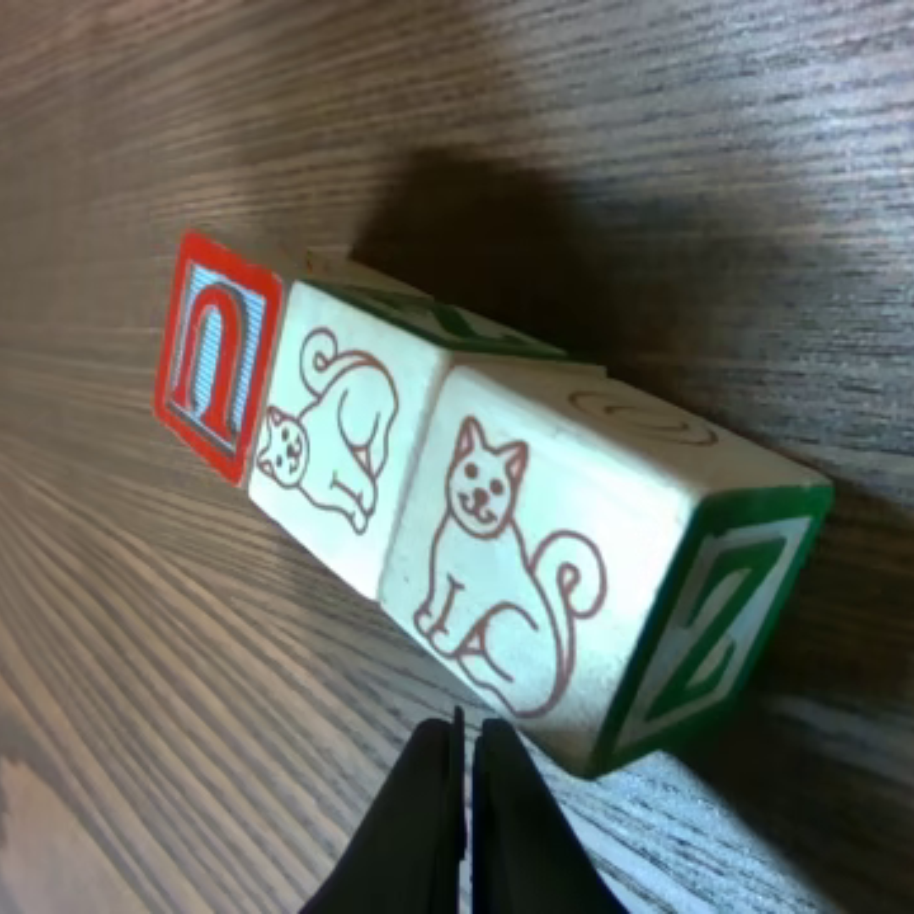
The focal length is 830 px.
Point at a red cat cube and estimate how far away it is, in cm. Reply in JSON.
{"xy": [608, 529], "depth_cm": 7.0}
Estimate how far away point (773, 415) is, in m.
0.090
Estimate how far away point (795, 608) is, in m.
0.088
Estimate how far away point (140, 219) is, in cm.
19.8
